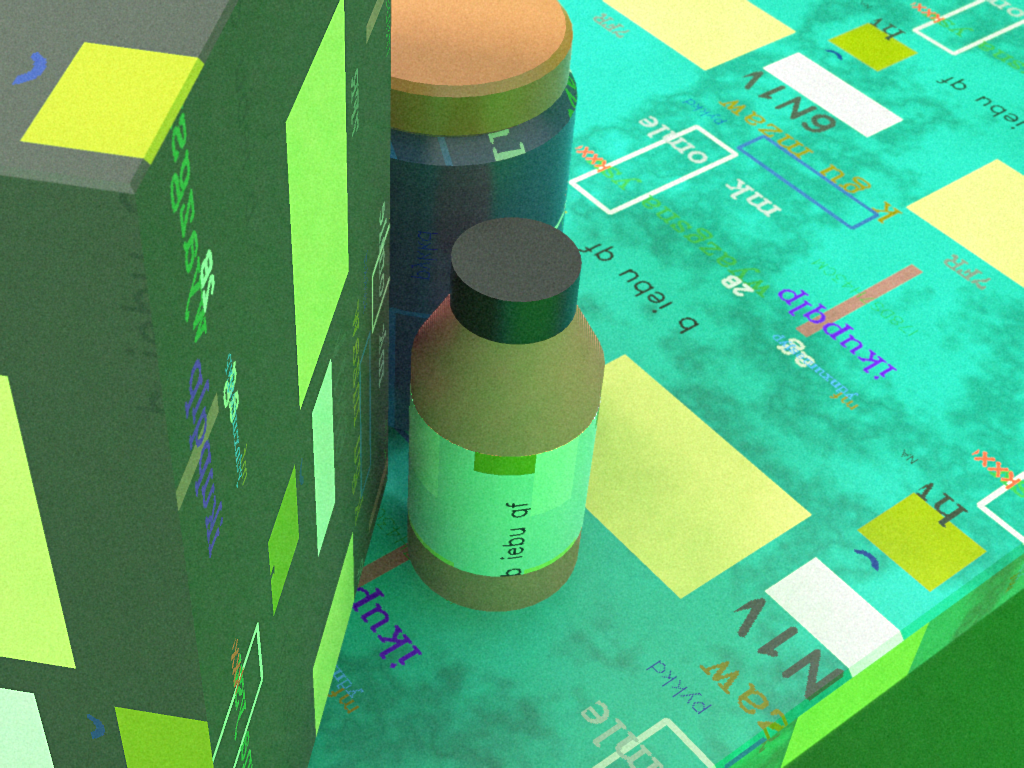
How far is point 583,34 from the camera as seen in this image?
2.008 feet

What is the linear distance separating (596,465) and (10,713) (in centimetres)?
21.7

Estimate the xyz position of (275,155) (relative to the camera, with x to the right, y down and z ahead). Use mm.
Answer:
(-38, -36, 244)

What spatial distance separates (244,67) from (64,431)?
0.187 feet

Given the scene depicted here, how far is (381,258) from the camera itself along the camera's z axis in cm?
36.5

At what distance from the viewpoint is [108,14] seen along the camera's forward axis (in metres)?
0.204

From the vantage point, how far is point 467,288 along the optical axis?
13.57 inches

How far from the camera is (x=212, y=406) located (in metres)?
0.228

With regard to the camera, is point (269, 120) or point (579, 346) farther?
point (579, 346)

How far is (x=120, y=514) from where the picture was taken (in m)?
0.220

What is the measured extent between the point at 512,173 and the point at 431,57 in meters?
0.035

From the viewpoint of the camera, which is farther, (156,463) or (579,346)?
(579,346)

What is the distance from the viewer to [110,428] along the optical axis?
0.207m

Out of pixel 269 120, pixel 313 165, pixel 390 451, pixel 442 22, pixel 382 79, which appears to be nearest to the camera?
pixel 269 120

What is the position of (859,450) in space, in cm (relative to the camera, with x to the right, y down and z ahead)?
(10.3, 2.0, 45.7)

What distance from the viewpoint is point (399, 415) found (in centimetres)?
43.9

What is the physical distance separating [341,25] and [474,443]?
0.117m
